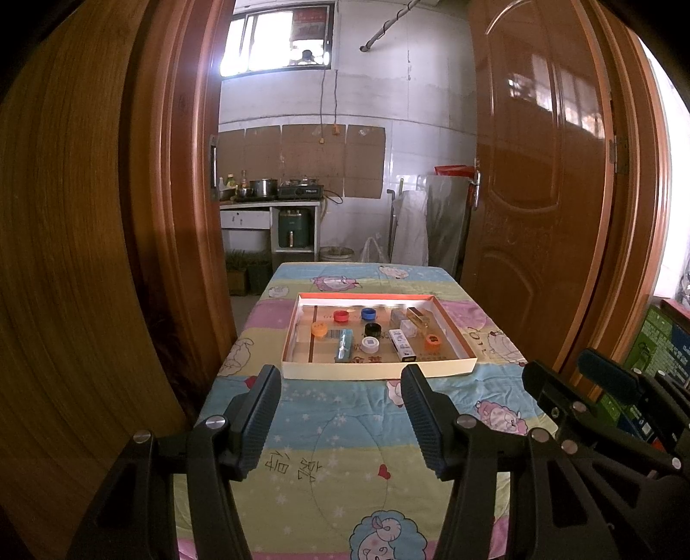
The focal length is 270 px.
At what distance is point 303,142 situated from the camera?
1.944m

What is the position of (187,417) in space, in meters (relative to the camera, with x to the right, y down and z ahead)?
(-0.208, 0.157, 0.287)

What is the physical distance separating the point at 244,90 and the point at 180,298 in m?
2.438

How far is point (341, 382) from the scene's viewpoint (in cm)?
36.7

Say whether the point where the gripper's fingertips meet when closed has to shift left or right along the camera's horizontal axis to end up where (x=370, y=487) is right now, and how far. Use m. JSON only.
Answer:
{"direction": "right", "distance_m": 0.029}

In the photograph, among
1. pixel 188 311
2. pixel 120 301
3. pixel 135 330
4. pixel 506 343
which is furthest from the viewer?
pixel 506 343

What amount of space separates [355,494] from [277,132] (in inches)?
95.21

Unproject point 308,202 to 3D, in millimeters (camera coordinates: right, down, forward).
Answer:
(-226, -661, 1684)

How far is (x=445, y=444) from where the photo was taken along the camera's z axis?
69mm

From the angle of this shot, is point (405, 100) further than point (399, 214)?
Yes

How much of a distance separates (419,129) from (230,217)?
1748 millimetres

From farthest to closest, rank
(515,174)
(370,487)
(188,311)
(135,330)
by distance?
(515,174), (188,311), (370,487), (135,330)

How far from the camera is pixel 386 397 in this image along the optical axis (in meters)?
0.340

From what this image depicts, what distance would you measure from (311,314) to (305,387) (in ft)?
0.657

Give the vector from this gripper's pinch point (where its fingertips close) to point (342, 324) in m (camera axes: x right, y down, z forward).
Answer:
(-0.001, 0.010, 0.373)

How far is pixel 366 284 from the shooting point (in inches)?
26.88

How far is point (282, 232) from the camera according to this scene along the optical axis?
1.886m

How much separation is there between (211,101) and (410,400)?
0.420m

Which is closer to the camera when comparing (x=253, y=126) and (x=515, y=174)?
(x=515, y=174)

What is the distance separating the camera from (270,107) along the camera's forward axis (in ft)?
5.855

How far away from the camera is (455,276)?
1.442 m

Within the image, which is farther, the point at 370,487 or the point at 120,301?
the point at 370,487

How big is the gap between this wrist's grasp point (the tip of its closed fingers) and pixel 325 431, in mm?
201

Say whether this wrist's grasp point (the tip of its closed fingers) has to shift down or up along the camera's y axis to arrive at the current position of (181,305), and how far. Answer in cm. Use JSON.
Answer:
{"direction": "up", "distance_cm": 2.9}

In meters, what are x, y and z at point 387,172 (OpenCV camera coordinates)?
(0.387, -1.104, 2.078)

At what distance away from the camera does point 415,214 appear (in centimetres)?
153.6

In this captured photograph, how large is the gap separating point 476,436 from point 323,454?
241 millimetres
